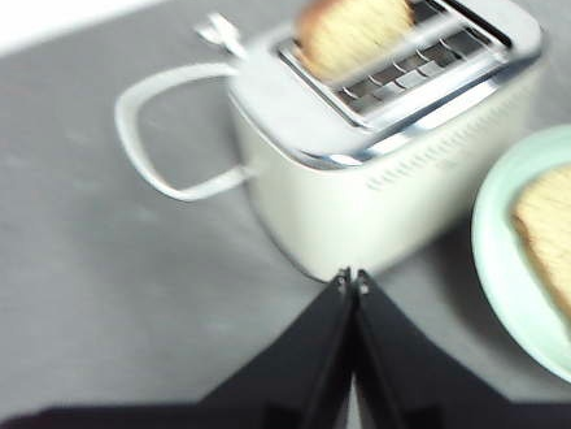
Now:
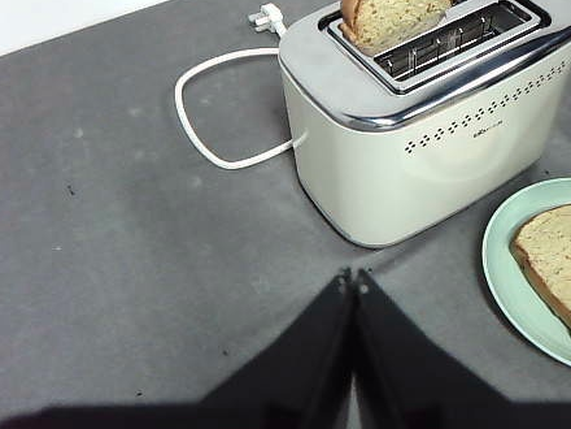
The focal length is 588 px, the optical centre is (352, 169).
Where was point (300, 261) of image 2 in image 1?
[259, 298]
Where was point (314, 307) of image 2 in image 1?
on the gripper
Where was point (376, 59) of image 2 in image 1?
[335, 89]
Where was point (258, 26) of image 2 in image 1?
[207, 39]
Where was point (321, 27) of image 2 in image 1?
[274, 54]
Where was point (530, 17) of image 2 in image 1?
[490, 41]
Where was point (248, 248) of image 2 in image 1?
[203, 286]
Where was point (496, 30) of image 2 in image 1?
[456, 53]
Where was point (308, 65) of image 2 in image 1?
[262, 97]
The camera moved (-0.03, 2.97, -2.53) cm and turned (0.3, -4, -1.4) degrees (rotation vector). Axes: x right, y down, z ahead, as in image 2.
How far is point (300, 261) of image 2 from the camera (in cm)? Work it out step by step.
Same point in image 1: (259, 298)
Lens distortion: small
With the camera's turn undone = (259, 298) rotated by (-0.3, 4, 1.4) degrees = (297, 298)
Parallax in y = 298 - 261 = 37 px
Pixels from centre = 298 - 169 = 129 px
Depth = (focal length × move down - pixels from centre × move ahead) / parallax = (588 × 2.97 - 129 × (-2.53)) / 37 = (1746.36 - (-326.37)) / 37 = 2072.73 / 37 = 56.0 cm
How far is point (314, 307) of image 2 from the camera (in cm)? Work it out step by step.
Same point in image 1: it moves with the camera, so can't triangulate
Depth by eye ≈ 10.9 cm
